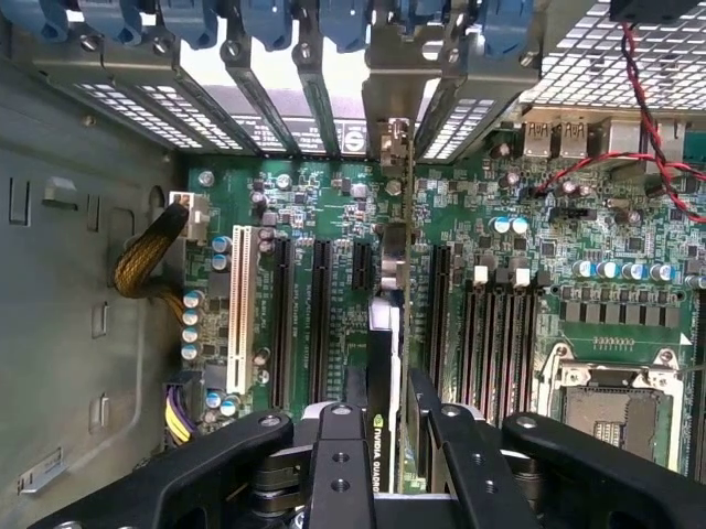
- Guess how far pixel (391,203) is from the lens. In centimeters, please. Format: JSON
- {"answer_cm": 23.2}
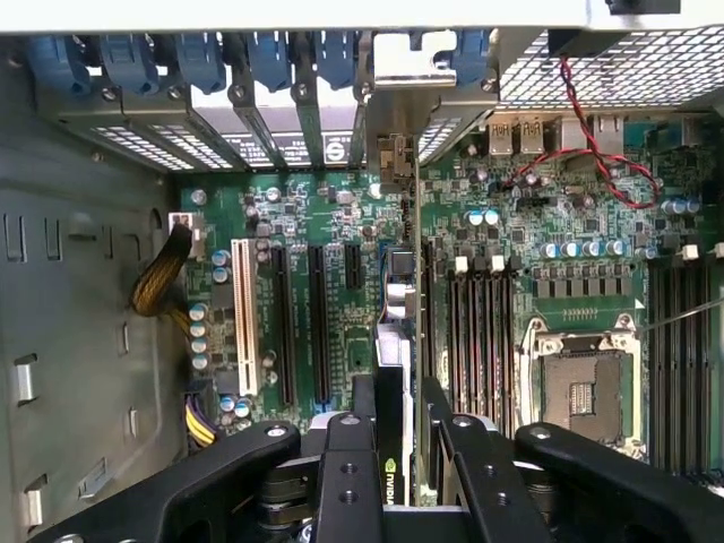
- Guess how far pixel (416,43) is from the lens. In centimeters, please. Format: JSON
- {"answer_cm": 12.9}
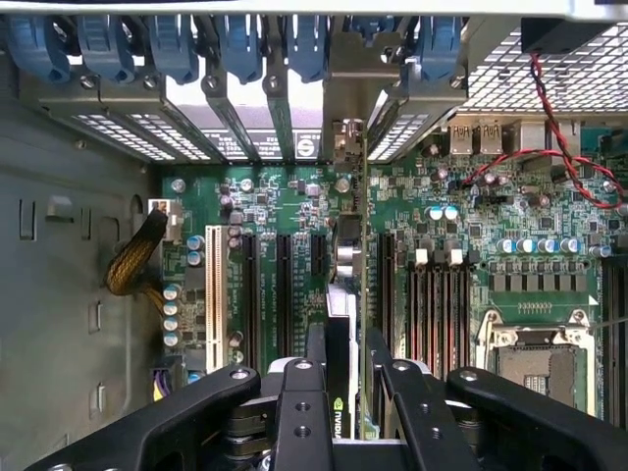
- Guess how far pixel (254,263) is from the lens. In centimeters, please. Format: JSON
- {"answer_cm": 23.5}
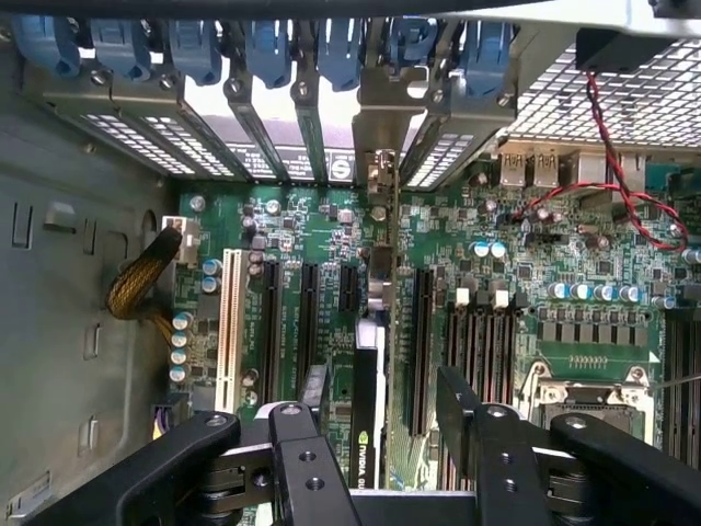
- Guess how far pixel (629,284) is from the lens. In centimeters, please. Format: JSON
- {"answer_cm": 24.2}
